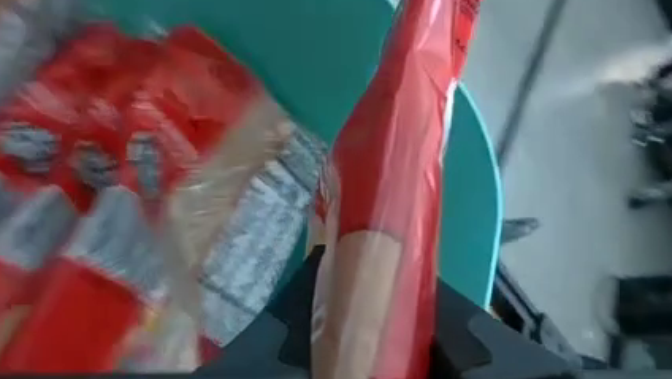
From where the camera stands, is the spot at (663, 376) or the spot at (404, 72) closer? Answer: the spot at (663, 376)
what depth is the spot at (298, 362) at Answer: 0.060 metres
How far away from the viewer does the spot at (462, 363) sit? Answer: 0.063 metres
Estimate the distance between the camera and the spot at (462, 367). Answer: 0.062 metres
